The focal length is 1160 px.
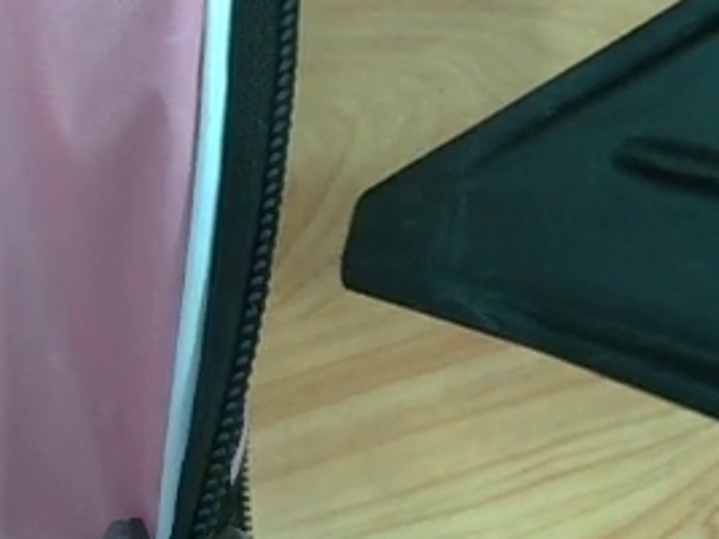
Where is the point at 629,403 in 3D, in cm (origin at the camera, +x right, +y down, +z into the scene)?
(5.3, 2.7, 23.8)

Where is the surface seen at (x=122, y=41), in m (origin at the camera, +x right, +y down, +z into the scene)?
(-0.035, -0.033, 0.171)

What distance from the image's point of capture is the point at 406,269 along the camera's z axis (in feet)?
0.46

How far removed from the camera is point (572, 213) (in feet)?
0.43

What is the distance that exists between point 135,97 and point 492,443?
96 mm

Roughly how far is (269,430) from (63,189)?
0.187 ft

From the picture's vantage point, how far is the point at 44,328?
16.7 centimetres

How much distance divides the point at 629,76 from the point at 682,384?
3.2 centimetres

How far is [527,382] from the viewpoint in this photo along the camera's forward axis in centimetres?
22.6

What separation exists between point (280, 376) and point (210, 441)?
77 mm

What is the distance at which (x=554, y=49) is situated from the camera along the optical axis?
0.789 ft

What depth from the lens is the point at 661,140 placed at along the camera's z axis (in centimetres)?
12.8

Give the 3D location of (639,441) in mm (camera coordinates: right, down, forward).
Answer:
(55, 35, 238)

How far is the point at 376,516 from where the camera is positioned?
20.6 centimetres

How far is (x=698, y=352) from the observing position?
12.7 centimetres

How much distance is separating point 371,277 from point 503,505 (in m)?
0.09

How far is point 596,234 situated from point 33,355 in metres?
0.08

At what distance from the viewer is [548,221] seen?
13.3 cm
